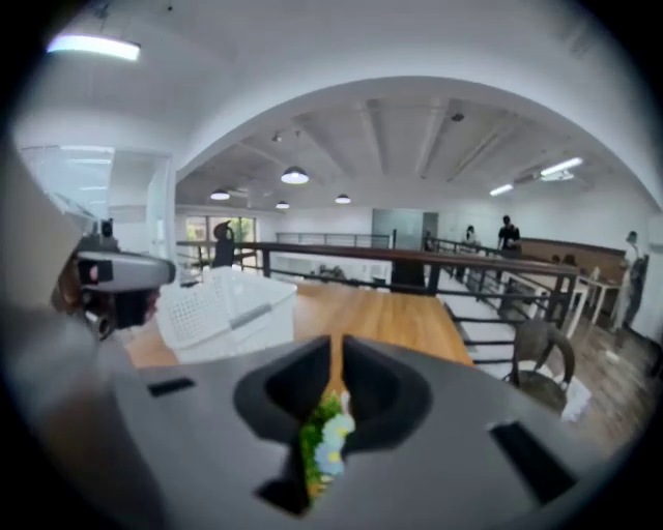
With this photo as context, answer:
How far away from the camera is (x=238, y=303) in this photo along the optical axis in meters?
0.468

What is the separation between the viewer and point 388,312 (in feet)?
2.063

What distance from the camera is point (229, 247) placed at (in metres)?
1.074

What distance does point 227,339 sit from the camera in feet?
0.653

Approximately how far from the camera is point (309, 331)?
50.7 cm

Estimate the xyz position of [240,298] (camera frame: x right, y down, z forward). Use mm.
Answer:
(-303, 124, 455)

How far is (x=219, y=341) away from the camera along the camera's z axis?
7.37 inches

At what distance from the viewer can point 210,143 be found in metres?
1.259

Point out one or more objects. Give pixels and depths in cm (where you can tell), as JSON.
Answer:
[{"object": "flowers", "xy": [328, 440]}, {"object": "basket", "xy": [223, 306], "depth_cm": 46.7}]

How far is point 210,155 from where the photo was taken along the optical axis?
4.874 feet

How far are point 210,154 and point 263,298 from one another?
2.302m

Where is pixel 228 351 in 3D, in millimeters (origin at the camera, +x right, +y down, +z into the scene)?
(-170, 147, 202)
